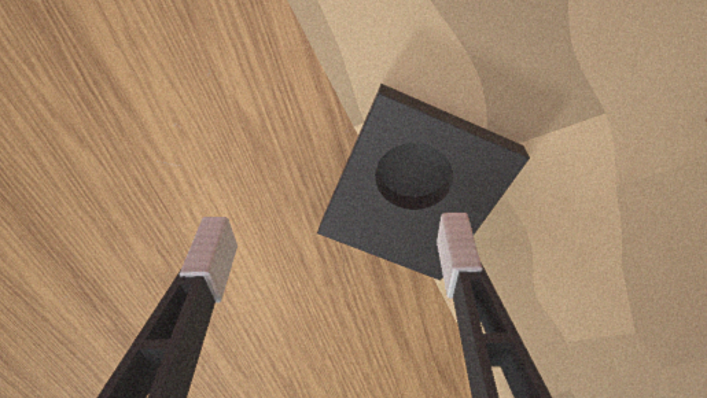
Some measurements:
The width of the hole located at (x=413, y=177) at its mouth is 34 mm.
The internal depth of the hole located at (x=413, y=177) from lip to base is 11 mm.
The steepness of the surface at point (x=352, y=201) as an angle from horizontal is 0 degrees.
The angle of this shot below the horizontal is 55 degrees.
